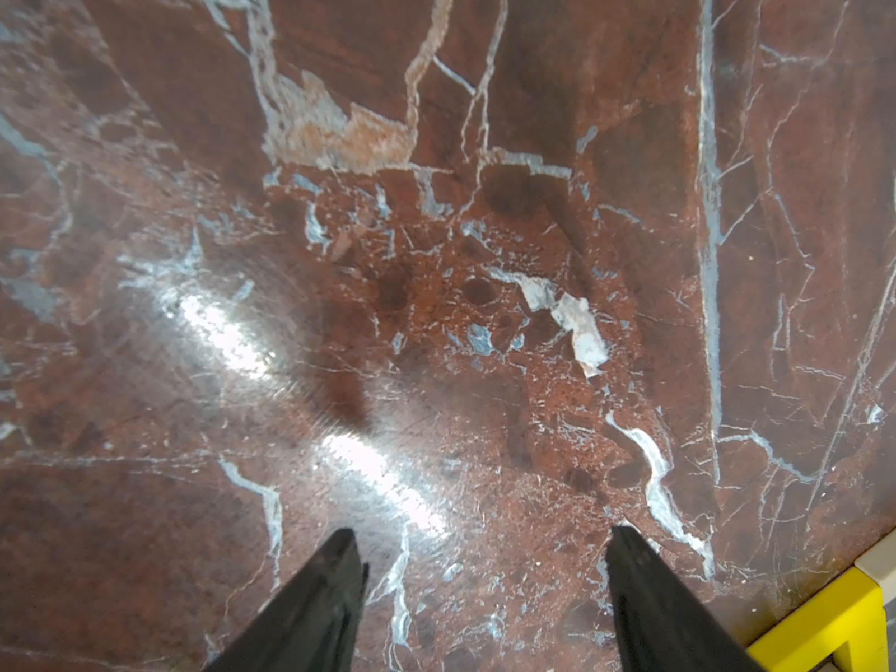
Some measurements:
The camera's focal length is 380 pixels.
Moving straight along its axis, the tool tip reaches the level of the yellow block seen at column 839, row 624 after 6 cm.
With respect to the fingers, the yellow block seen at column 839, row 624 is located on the right.
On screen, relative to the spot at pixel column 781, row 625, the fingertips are higher.
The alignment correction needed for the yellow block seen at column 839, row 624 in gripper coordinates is 21 cm to the right and 16 cm down.
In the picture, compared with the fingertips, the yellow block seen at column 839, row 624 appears lower.
